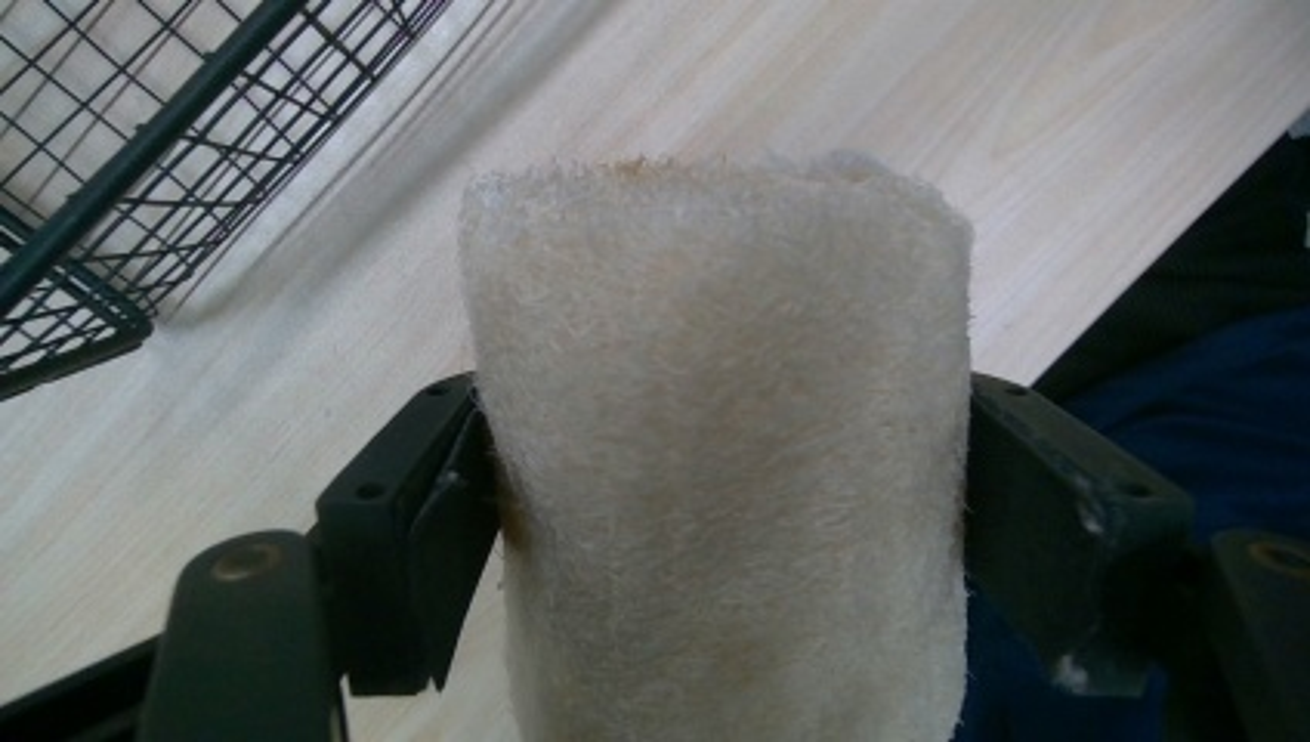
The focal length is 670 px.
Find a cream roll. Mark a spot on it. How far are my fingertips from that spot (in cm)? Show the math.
Where the fingertips would meet: at (712, 415), depth ~ 11.4 cm
Cream roll: at (718, 449), depth ~ 7.1 cm
Ahead = object depth - fingertip depth = 7.1 - 11.4 = -4.3 cm
Right of the fingertips ~ -0.3 cm
Down from the fingertips ~ 0.1 cm
Distance = sqrt(ahead**2 + right**2 + down**2) = sqrt((-4.3)**2 + (-0.3)**2 + 0.1**2) = 4.3 cm
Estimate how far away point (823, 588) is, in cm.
7.5
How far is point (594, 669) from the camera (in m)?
0.078
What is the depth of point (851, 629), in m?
0.076
